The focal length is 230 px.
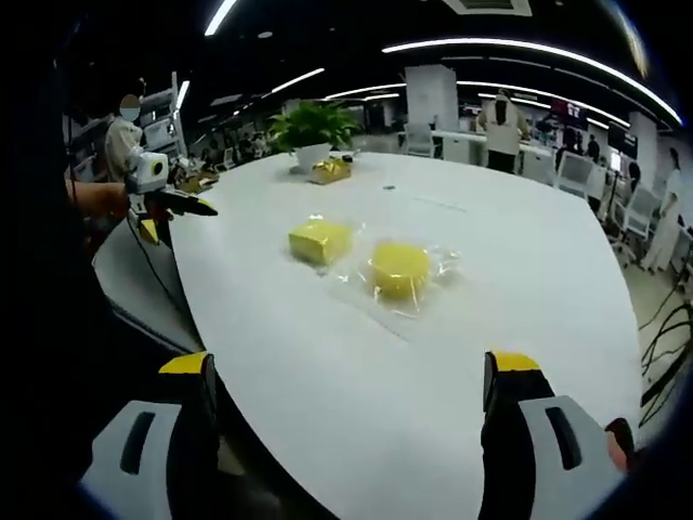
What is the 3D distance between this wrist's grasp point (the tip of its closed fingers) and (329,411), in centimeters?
10.0

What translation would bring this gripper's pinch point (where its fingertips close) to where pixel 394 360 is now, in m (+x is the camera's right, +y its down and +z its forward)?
(0.036, 0.050, 0.085)

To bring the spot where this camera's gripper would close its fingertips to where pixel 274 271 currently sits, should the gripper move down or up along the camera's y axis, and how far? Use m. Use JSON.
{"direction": "up", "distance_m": 0.031}

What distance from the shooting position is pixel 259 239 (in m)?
0.47

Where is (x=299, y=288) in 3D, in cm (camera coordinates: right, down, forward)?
(-7.1, 4.7, 32.5)

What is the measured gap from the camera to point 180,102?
9.249ft

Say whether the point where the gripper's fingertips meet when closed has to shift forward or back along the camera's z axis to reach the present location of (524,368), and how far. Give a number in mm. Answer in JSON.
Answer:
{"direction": "back", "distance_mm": 60}

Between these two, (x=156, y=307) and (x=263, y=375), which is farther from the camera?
(x=156, y=307)

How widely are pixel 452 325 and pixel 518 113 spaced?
107.83 inches

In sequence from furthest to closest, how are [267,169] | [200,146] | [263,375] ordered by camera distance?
[200,146], [267,169], [263,375]

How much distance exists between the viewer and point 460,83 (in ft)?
12.88

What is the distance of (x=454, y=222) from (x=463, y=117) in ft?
18.41

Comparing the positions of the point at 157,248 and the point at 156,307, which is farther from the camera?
the point at 157,248

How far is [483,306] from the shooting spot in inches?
9.90

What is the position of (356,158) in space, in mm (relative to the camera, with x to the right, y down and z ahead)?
(45, -536, 1177)

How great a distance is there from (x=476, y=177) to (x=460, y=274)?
650 millimetres

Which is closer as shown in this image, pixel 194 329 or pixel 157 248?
pixel 194 329

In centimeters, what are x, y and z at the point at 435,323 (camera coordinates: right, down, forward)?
(10.1, 7.8, 24.4)

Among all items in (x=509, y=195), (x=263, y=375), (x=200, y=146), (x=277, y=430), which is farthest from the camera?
(x=200, y=146)

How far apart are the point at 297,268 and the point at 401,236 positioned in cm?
19.7

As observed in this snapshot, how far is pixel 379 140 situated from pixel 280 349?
5.26m

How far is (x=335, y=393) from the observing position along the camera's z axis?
0.19 m

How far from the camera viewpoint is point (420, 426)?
149mm

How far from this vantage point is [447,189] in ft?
2.08

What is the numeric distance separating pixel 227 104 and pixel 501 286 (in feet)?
20.13

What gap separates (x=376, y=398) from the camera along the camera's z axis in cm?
18.0

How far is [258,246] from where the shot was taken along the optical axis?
447mm
